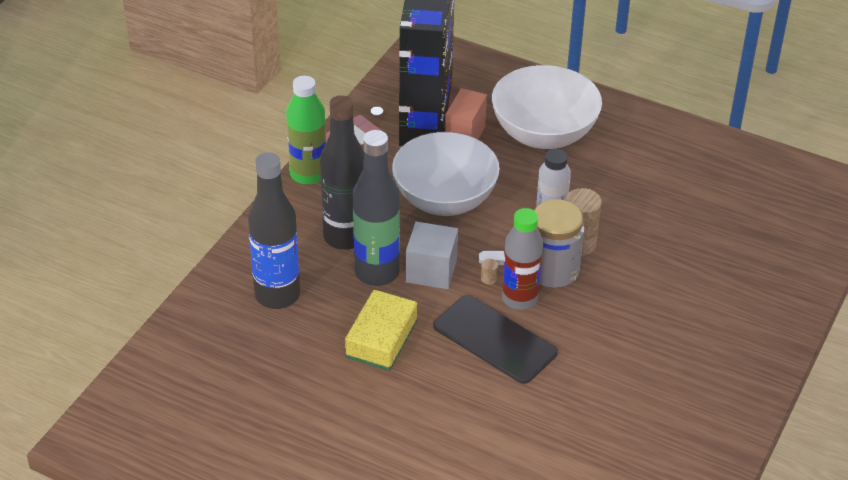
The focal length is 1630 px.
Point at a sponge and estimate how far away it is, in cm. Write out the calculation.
Location: (381, 330)
Endpoints: (363, 362), (398, 297)
Size in the image = √((398 - 363)² + (362 - 297)²) = 74 px
Real size ≈ 9.9 cm
Depth = focal length · real size / size in the image = 1630 · 9.9 / 74 = 218.1 cm
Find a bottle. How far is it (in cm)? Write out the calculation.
Location: (376, 215)
Endpoints: (353, 208), (399, 208)
Size in the image = 399 - 353 = 46 px
Real size ≈ 5.8 cm
Depth = focal length · real size / size in the image = 1630 · 5.8 / 46 = 205.5 cm
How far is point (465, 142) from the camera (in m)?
2.29
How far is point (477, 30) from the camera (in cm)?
400.8
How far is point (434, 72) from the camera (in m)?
2.25
